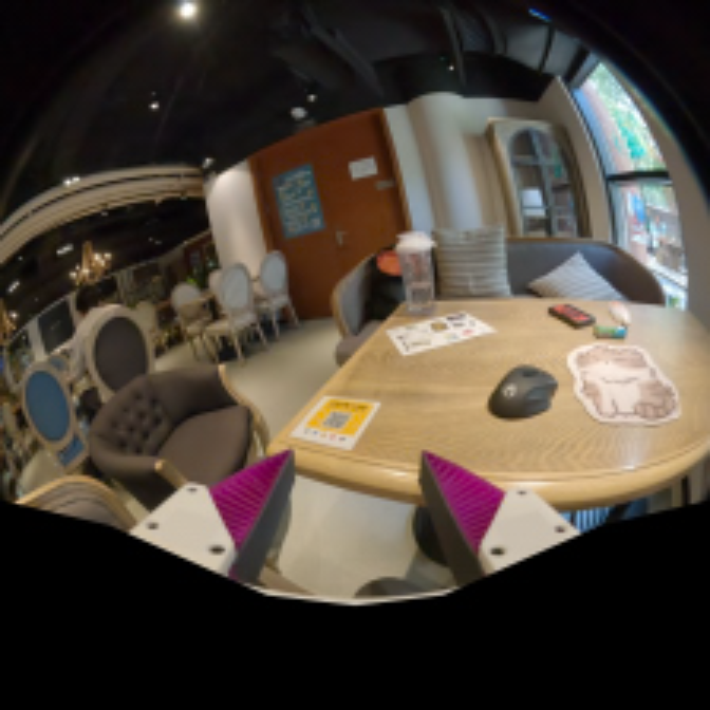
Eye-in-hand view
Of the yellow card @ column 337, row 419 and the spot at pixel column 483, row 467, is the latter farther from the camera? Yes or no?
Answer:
no
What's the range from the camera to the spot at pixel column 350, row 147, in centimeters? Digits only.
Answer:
250.6
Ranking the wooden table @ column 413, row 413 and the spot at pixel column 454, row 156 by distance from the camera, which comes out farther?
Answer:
spot at pixel column 454, row 156
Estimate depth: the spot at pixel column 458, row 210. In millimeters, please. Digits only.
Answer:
2379
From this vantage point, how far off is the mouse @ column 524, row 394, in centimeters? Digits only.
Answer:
30.3
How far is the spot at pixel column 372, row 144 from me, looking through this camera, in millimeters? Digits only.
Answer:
2422
